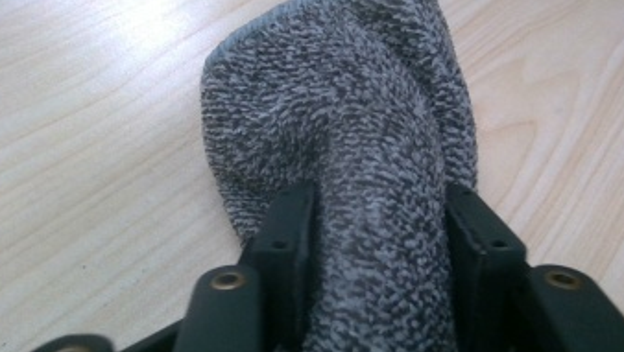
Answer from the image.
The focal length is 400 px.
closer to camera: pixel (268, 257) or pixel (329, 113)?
pixel (268, 257)

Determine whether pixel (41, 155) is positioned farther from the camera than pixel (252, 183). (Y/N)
Y

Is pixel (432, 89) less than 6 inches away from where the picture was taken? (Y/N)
Y

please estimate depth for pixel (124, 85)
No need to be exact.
6 inches

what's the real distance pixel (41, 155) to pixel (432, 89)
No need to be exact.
5 inches

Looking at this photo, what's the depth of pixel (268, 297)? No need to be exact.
3 inches

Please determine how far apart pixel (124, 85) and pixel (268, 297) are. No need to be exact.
5 inches

